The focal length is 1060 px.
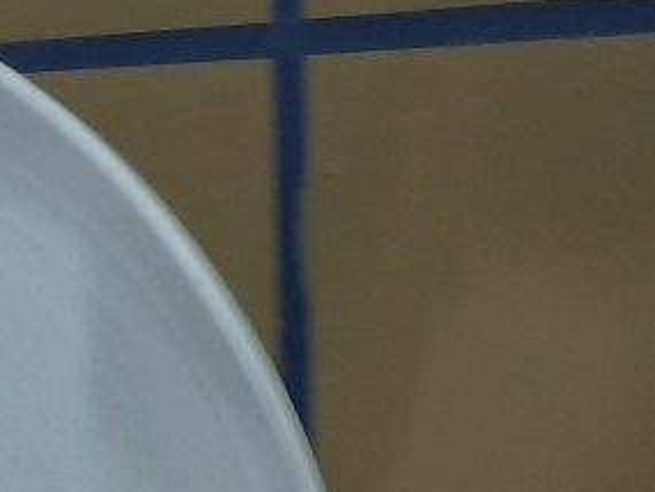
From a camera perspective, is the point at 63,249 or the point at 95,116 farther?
the point at 95,116

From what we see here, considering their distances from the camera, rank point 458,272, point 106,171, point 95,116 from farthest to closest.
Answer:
point 95,116 → point 458,272 → point 106,171

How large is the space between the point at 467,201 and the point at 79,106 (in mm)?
122

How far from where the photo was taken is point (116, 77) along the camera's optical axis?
313 mm

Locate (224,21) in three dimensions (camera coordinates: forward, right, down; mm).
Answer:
(301, -30, -64)

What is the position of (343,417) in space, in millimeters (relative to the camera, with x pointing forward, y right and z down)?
(295, 4, 47)

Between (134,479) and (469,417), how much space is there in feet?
0.414

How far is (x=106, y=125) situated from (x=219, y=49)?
4.3cm

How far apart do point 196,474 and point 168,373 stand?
0.056 ft

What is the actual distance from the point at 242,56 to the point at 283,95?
17 millimetres

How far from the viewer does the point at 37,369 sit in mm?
182

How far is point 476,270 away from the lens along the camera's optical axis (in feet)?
0.923

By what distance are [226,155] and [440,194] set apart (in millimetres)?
63

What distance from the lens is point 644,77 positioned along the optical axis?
0.265 metres

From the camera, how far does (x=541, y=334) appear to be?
27.7cm

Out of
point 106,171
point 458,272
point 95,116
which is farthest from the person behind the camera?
point 95,116

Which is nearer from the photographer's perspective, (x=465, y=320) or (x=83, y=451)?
(x=83, y=451)

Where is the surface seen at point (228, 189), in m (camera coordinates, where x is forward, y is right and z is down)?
(0.303, -0.028, -0.016)

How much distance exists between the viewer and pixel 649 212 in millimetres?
267

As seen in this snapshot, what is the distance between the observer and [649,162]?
0.266m

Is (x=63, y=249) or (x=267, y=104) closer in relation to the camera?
(x=63, y=249)

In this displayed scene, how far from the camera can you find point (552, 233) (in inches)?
10.81

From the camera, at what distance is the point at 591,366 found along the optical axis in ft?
0.898
